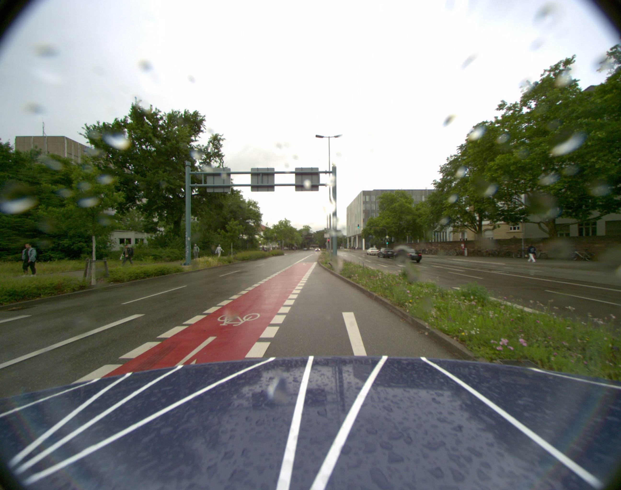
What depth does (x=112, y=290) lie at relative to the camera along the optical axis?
30.2 feet

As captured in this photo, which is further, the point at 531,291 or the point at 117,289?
the point at 117,289

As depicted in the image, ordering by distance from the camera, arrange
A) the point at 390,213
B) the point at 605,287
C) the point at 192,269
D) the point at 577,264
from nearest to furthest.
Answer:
the point at 605,287
the point at 192,269
the point at 577,264
the point at 390,213

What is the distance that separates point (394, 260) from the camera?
86.2ft

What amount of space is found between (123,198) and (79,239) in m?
11.3

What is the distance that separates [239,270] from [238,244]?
952 inches

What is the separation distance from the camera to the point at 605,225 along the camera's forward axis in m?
25.2

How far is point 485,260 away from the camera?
23.5 meters

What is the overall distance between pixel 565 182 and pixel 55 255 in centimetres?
3692

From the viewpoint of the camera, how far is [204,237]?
2871 cm

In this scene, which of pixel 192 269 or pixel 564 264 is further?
pixel 564 264

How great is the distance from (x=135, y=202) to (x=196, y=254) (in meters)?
12.1

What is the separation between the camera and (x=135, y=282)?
35.3ft

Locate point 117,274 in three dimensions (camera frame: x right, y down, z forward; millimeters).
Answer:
(-9443, 1314, 10599)

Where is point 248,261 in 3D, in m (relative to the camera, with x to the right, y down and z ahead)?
(-7.30, 1.66, 25.27)

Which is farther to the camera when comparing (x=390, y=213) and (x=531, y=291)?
(x=390, y=213)

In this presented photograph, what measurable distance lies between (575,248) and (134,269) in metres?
34.3

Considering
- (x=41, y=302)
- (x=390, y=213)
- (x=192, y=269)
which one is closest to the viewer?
(x=41, y=302)

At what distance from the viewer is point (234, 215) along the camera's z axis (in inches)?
1614

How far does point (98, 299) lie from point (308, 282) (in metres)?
7.89

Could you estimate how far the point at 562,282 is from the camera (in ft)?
35.6

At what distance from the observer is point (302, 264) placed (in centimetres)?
1991

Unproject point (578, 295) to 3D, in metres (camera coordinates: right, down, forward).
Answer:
(9.15, 1.65, 7.49)
